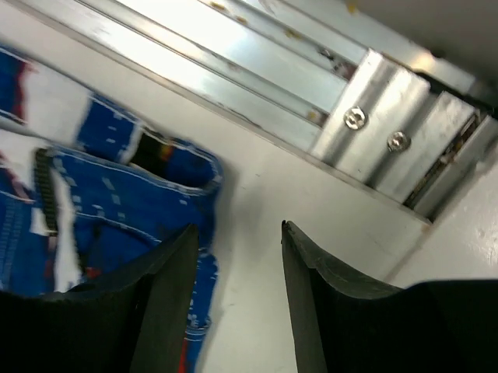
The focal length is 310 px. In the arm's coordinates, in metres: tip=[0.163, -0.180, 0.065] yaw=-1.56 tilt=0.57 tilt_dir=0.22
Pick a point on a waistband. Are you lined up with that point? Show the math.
Waistband: pixel (110, 194)
Spot straight below the gripper: (251, 198)
Offset right in the picture ≈ -0.078 m
Offset up in the picture ≈ 0.008 m
Picture right, in the arm's axes = (cos(yaw), sin(yaw)) = (cos(-1.56), sin(-1.56)) = (0.011, -1.000)
Picture up, in the arm's axes = (-sin(yaw), cos(yaw)) = (1.000, 0.011)
Move = offset right * picture right + offset up * picture up = -0.078 * (0.011, -1.000) + 0.008 * (1.000, 0.011) = (0.007, 0.078) m
New position = tip + move = (0.163, -0.180) + (0.007, 0.078) = (0.170, -0.102) m
Distance to move = sqrt(0.007^2 + 0.078^2) = 0.078 m
Lined up (within 0.02 m)? 0.078 >= 0.02, so no
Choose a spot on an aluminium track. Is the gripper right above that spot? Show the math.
Aluminium track: pixel (272, 70)
Spot straight below the gripper: (251, 198)
Offset right in the picture ≈ 0.012 m
Offset up in the picture ≈ 0.074 m
Picture right, in the arm's axes = (cos(yaw), sin(yaw)) = (cos(-1.56), sin(-1.56)) = (0.011, -1.000)
Picture up, in the arm's axes = (-sin(yaw), cos(yaw)) = (1.000, 0.011)
Move = offset right * picture right + offset up * picture up = 0.012 * (0.011, -1.000) + 0.074 * (1.000, 0.011) = (0.074, -0.011) m
New position = tip + move = (0.163, -0.180) + (0.074, -0.011) = (0.237, -0.191) m
Distance to move = sqrt(0.074^2 + (-0.011)^2) = 0.075 m
Lined up (within 0.02 m)? 0.075 >= 0.02, so no
